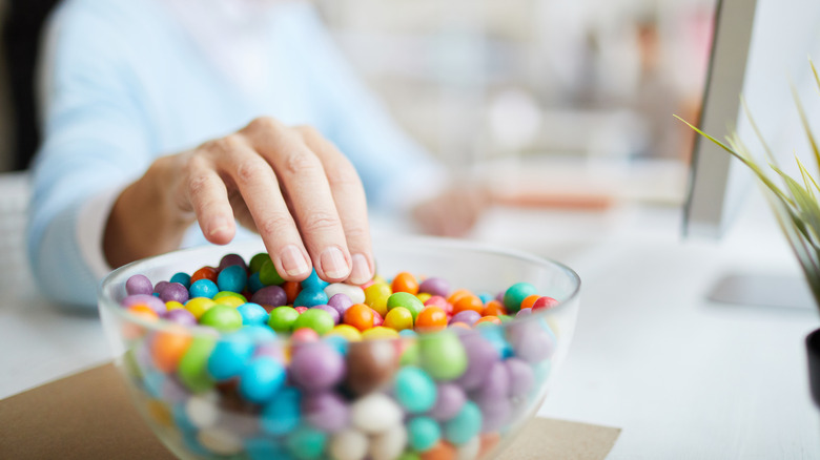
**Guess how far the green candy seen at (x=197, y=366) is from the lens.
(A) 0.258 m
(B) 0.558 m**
(A) 0.258 m

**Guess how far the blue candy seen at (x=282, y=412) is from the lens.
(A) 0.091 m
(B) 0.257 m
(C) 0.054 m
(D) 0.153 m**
(B) 0.257 m

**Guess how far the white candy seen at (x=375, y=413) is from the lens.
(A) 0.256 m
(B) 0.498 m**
(A) 0.256 m

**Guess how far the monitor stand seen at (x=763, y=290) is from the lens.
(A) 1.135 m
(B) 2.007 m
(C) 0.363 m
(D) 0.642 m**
(D) 0.642 m

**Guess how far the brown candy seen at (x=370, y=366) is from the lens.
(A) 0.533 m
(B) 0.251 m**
(B) 0.251 m

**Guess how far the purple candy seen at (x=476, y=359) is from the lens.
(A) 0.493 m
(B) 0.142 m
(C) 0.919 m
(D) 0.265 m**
(D) 0.265 m

